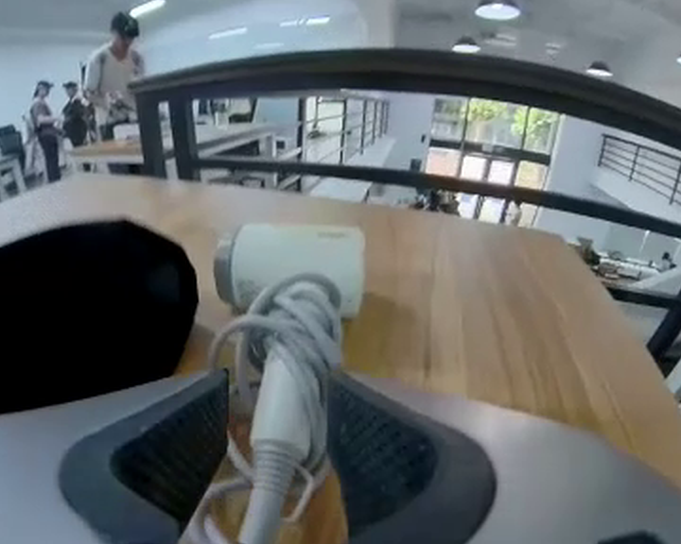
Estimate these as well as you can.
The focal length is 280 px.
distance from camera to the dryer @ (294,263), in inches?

8.1 in

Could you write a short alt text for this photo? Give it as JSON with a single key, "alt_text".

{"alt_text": "A white hair dryer with its cord wrapped around the handle on a wooden table beside a dark railing, with a bright open indoor space beyond."}

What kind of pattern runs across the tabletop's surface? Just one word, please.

Woodgrain

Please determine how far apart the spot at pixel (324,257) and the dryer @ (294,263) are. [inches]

0.9 in

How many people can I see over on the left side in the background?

Three people

